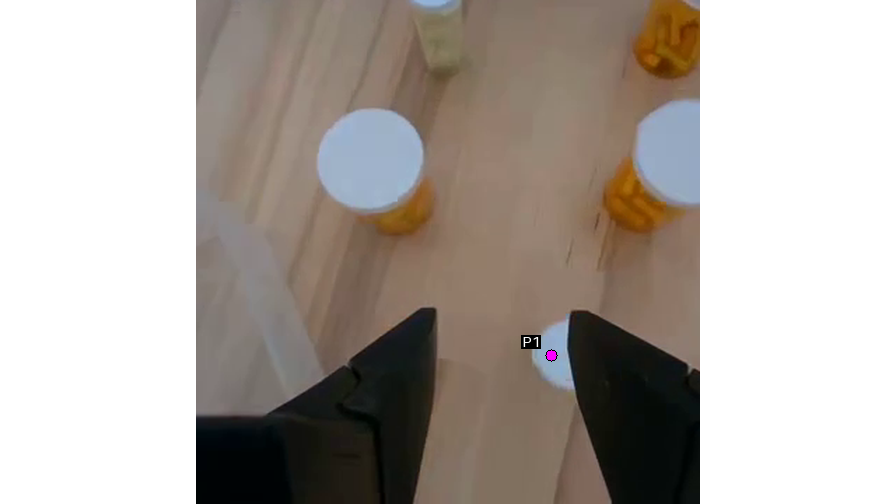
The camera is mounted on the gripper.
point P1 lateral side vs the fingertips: right
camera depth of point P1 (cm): 18.0
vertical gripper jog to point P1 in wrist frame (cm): down 4.3
